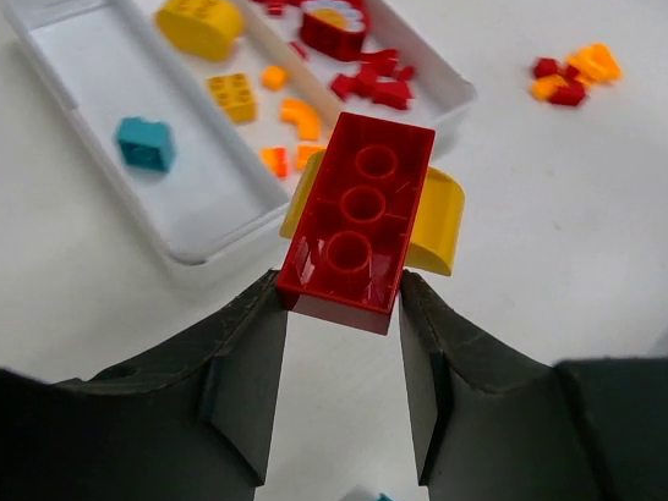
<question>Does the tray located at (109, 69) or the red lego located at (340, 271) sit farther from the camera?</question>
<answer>The tray.</answer>
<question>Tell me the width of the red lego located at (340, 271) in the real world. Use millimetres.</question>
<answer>31 millimetres.</answer>
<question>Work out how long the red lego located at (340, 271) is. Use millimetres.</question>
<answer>65 millimetres.</answer>
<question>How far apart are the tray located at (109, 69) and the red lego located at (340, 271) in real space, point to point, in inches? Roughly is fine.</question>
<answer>13 inches.</answer>
